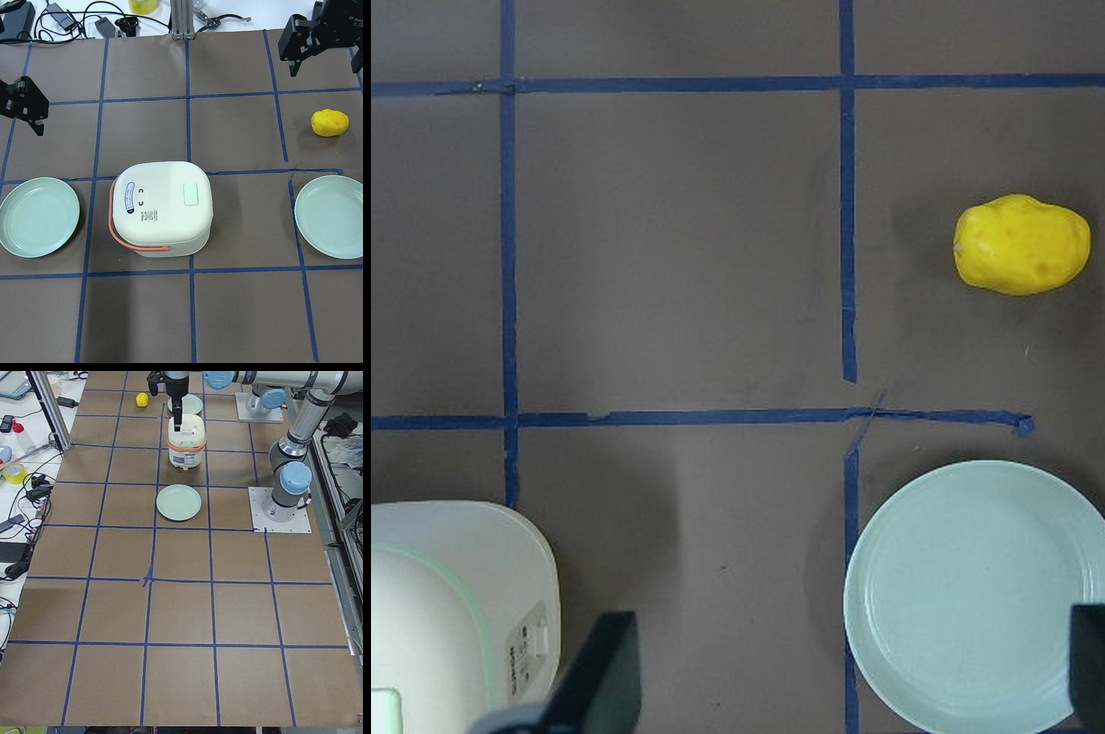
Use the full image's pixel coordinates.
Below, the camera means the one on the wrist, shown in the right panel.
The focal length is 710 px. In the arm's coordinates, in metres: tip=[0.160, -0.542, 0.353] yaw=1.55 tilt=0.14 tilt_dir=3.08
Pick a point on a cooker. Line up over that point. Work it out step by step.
Cooker: at (426, 612)
Where the gripper would land: (812, 468)
Offset right in the image ~ -0.192 m
Offset up in the image ~ -0.049 m
Image right, in the arm's axes = (cos(yaw), sin(yaw)) = (cos(1.55), sin(1.55)) = (0.021, 1.000)
Image up, in the arm's axes = (-sin(yaw), cos(yaw)) = (-1.000, 0.021)
Move = offset right * image right + offset up * image up = -0.192 * (0.021, 1.000) + (-0.049) * (-1.000, 0.021) = (0.045, -0.193) m
New position = tip + move = (0.160, -0.542) + (0.045, -0.193) = (0.205, -0.735) m
Length of the move = sqrt(0.045**2 + (-0.193)**2) = 0.198 m
Lined up before moving (within 0.02 m)? 0.198 >= 0.02, so no
